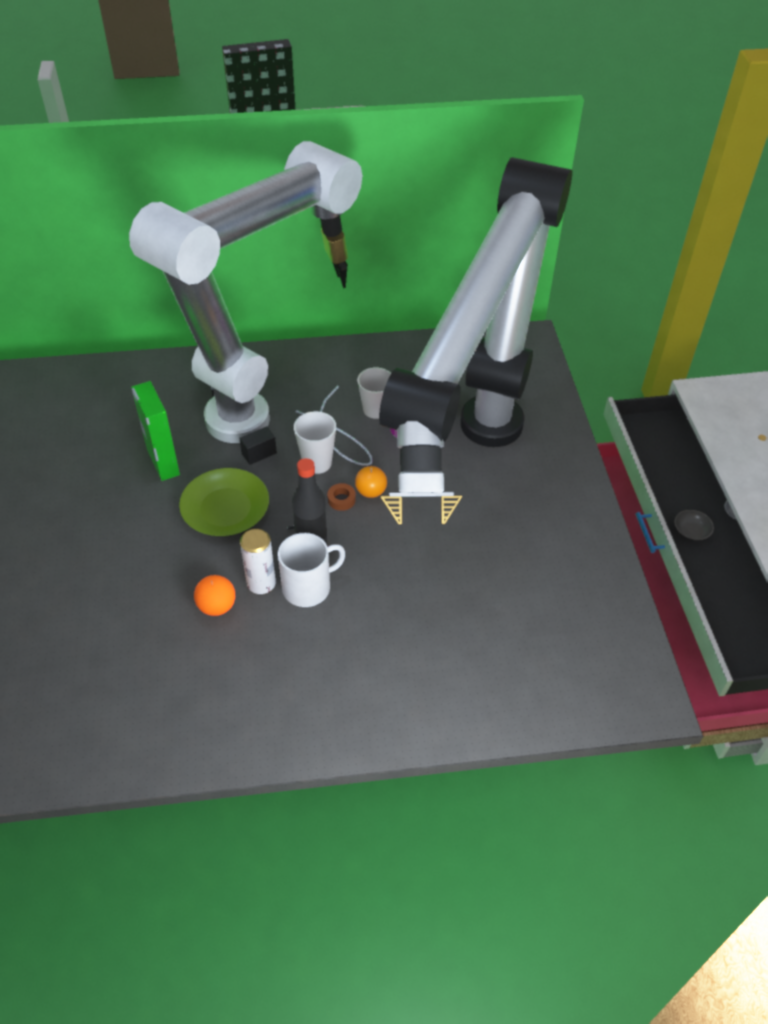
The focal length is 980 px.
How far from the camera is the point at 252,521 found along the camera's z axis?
6.208 ft

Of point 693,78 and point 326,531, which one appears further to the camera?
point 693,78

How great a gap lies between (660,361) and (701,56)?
2460 millimetres

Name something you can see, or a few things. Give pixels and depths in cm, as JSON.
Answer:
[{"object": "bottle", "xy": [309, 502], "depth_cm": 174.3}, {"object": "can", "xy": [258, 561], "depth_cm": 172.3}]

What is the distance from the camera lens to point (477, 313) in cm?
165.9

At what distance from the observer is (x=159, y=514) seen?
1923 mm

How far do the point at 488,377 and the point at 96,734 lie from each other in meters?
0.98

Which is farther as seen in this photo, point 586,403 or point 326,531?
point 586,403

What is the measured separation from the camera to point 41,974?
6.611ft

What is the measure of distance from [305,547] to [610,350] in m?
1.84

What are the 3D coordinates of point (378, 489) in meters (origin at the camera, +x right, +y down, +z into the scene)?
(-0.011, -0.044, 1.922)

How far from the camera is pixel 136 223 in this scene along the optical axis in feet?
5.38

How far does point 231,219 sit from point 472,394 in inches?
27.18

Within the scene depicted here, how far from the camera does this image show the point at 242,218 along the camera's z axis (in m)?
1.72

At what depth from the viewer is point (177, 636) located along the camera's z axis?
5.722 ft

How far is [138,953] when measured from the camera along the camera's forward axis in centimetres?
204.3

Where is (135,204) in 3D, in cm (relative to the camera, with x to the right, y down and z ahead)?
(-51.6, -63.9, 203.1)

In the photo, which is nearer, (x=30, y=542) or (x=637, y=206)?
(x=30, y=542)
